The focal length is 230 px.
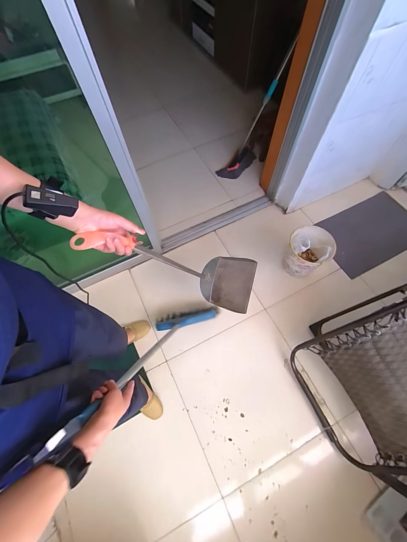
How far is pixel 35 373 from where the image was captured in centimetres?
33.2

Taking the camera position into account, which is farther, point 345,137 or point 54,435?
point 345,137

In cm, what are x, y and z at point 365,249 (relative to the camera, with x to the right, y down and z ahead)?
(98.0, -12.9, 139.5)

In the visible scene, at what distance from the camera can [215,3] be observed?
5.563 ft

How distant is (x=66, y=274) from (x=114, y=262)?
0.261 meters

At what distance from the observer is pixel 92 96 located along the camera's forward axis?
0.669 metres

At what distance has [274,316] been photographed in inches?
52.77

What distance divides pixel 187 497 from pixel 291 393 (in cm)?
65.9

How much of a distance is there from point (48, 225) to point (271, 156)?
1.538 meters

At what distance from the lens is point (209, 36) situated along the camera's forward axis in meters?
2.003

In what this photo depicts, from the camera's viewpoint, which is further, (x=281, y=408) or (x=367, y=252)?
(x=367, y=252)

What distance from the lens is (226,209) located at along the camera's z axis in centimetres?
164.3

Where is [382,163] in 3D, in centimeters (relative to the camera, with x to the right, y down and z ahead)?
(121.3, -73.0, 156.2)

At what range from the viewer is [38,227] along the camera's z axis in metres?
1.232

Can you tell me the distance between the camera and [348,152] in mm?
1415

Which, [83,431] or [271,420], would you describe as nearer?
[83,431]

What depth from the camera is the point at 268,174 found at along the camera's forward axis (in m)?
1.690

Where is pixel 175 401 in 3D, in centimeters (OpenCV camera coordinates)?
(-14.1, 66.3, 117.0)

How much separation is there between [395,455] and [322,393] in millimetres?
327

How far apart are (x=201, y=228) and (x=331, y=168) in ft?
2.871

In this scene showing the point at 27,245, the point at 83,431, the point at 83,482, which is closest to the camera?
the point at 83,431

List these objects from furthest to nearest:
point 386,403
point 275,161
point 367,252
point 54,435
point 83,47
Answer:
point 275,161, point 367,252, point 386,403, point 83,47, point 54,435

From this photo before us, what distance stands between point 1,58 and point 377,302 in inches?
105.83
